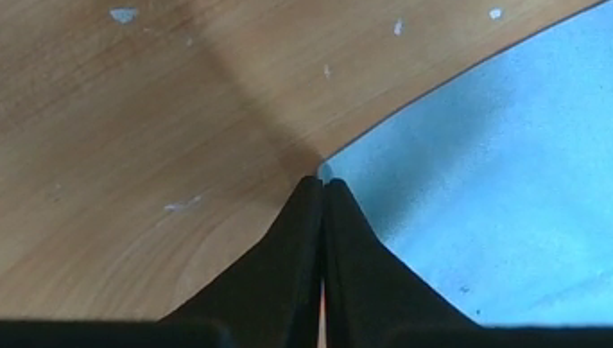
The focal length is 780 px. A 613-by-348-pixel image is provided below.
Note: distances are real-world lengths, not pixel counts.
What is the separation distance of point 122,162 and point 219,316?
2.60 inches

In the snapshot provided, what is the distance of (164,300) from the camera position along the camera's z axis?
0.532ft

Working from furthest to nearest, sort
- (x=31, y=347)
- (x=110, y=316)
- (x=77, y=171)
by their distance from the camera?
(x=110, y=316) > (x=77, y=171) > (x=31, y=347)

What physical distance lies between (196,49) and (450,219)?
2.57 inches

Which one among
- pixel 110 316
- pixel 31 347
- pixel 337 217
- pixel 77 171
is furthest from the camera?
pixel 110 316

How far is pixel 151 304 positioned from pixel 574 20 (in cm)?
10.1

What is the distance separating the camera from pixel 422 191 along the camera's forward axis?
15.7cm

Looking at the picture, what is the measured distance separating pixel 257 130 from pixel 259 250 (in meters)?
0.041

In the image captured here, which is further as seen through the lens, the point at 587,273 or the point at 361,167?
the point at 587,273

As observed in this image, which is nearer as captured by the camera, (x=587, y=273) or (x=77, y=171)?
(x=77, y=171)

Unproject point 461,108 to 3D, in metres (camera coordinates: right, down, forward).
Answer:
(0.030, -0.013, 0.148)

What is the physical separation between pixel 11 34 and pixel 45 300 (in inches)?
2.26

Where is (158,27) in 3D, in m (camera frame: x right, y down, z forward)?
(-0.025, -0.025, 0.129)

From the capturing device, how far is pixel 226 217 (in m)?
0.153

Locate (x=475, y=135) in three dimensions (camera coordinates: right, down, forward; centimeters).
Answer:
(3.3, -0.8, 15.2)

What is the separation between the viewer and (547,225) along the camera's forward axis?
0.168m

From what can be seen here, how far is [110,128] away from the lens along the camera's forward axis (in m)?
0.138

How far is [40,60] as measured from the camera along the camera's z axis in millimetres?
129

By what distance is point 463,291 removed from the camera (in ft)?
0.574

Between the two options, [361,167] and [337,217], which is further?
[361,167]

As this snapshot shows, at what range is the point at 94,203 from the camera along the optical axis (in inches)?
5.77

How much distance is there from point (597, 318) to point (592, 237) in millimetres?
26

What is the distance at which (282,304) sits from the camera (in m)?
0.087
